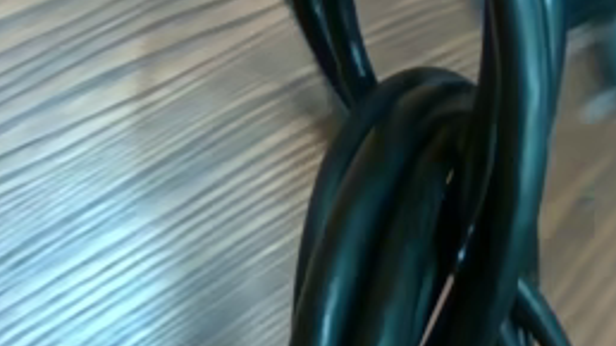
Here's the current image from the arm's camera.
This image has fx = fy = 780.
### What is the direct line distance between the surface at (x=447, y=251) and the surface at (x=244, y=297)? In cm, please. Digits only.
16.8

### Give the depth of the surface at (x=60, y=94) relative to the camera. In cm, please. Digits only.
25.4

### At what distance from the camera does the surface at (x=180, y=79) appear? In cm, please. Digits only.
26.7

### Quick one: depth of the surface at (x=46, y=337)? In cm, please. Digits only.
22.6

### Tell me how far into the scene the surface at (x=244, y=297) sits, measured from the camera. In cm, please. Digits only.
24.5

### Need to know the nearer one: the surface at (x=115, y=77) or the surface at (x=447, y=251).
surface at (x=447, y=251)

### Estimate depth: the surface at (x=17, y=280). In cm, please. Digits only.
23.0

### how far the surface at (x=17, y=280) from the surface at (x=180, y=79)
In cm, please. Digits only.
8.4

